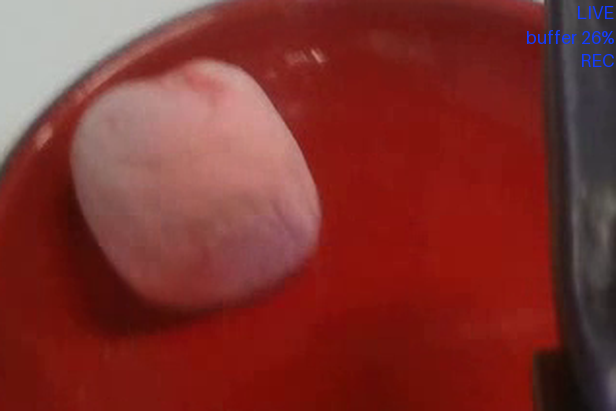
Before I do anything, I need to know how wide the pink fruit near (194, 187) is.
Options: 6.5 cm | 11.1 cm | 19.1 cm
6.5 cm
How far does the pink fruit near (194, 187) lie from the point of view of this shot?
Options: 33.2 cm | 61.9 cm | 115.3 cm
33.2 cm
